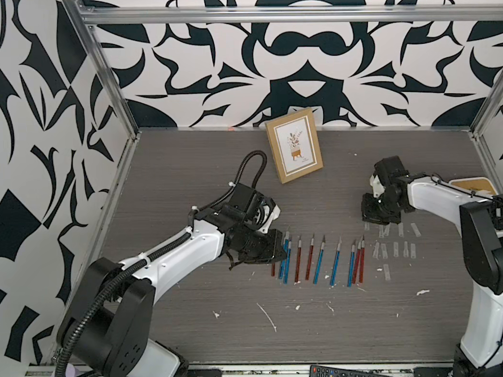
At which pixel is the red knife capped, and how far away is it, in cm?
(308, 270), 91.9 cm
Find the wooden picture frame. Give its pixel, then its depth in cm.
(293, 140), 106.2 cm
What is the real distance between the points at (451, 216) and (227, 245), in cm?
39.2
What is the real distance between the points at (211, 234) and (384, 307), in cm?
49.6
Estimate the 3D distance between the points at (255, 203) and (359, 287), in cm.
36.8
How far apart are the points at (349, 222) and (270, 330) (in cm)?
35.2
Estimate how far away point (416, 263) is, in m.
0.936
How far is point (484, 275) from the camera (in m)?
0.541
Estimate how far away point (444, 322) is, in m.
0.847
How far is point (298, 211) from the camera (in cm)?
104.2
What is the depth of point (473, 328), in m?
0.636
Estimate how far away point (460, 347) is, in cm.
68.3
